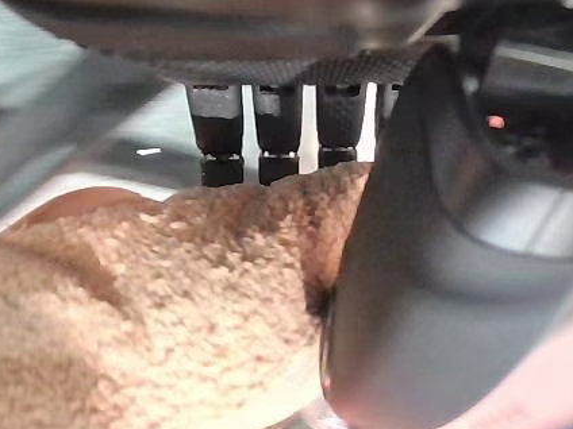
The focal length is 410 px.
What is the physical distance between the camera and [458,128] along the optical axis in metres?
0.06

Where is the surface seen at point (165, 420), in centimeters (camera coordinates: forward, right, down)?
(10.1, -2.8, 4.8)

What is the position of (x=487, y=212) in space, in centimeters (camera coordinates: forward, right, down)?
(5.9, 3.0, 0.0)

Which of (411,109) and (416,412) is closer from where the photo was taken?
(411,109)

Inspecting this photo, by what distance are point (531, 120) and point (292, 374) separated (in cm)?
7.7

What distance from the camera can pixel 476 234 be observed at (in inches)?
2.42

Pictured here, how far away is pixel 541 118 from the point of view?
6.0 centimetres

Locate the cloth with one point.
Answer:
(116, 333)

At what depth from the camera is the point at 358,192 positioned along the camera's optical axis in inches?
3.79

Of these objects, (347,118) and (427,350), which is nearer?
(427,350)

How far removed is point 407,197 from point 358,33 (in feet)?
0.09

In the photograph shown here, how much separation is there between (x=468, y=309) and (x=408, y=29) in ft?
0.16

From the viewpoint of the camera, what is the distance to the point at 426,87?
0.206ft

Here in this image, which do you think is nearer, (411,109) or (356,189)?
(411,109)

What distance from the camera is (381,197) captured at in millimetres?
75

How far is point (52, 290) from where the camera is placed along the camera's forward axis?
4.00 inches

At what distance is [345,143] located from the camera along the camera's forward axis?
0.14 m

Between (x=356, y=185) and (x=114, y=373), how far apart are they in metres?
0.07
